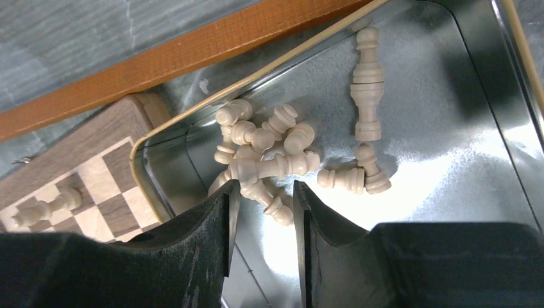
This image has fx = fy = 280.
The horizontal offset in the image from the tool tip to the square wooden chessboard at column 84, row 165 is 14 centimetres left.
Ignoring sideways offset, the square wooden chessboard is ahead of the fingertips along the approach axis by 5 centimetres.
